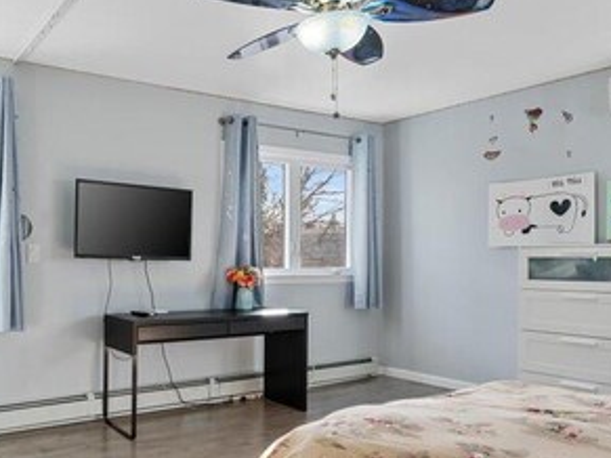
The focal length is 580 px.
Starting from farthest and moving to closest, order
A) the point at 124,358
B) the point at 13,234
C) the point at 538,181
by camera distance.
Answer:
the point at 538,181 > the point at 124,358 > the point at 13,234

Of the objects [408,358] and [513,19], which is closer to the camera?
[513,19]

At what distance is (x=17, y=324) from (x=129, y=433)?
3.28ft

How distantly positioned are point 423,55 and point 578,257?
1628 mm

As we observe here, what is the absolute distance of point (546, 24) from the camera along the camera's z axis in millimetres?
3665

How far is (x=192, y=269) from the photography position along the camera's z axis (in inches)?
175

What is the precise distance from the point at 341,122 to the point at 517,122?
4.73 feet

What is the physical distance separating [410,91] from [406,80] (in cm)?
31

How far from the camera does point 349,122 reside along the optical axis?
5.71m

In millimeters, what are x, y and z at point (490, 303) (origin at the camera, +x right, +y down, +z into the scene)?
(1438, 629, 5124)

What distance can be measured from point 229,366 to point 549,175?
2800mm

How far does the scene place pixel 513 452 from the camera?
1895mm

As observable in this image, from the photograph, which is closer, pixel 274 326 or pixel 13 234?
pixel 13 234

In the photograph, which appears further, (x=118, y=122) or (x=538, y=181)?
(x=538, y=181)

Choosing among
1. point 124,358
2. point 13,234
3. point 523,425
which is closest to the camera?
point 523,425

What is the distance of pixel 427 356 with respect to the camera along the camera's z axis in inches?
217

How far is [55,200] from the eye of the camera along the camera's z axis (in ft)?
12.2

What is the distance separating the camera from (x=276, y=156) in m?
5.14

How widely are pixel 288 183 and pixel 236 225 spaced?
2.86ft

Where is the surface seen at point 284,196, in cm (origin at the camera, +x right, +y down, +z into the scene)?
(-23, -28, 526)

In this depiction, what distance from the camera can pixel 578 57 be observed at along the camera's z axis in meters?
4.30

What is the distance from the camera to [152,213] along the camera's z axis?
403 cm

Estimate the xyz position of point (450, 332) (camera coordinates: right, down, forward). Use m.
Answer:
(1.20, 0.92, 5.37)
